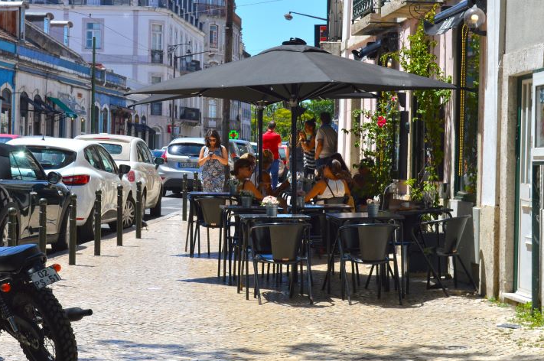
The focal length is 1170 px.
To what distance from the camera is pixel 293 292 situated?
38.7 feet

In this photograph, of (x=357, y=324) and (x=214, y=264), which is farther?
(x=214, y=264)

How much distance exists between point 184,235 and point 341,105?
249 inches

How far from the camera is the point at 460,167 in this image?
45.2 ft

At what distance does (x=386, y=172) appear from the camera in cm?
1804

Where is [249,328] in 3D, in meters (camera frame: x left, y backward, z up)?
(0.19, -9.78, -1.23)

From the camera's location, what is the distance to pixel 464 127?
45.1 feet

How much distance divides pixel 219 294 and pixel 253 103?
21.5 feet

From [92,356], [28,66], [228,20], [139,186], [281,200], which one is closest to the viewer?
[92,356]

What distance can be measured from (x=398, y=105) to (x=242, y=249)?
19.9ft

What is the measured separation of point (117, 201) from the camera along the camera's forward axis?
1866 centimetres

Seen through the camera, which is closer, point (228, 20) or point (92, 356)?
point (92, 356)

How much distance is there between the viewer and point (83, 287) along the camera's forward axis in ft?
39.7

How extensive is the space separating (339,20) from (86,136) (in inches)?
306

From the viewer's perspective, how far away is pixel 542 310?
1039cm

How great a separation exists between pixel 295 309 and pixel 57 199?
5.28 metres

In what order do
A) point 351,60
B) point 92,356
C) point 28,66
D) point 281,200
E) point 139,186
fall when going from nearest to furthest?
point 92,356 → point 351,60 → point 281,200 → point 139,186 → point 28,66

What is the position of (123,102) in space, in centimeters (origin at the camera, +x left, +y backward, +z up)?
(944, -7387, 499)

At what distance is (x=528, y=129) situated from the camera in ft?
37.0

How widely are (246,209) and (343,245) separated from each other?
1649 mm

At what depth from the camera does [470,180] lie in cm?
1331

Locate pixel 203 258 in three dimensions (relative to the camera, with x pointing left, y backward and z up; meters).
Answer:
(0.93, -15.89, -1.07)
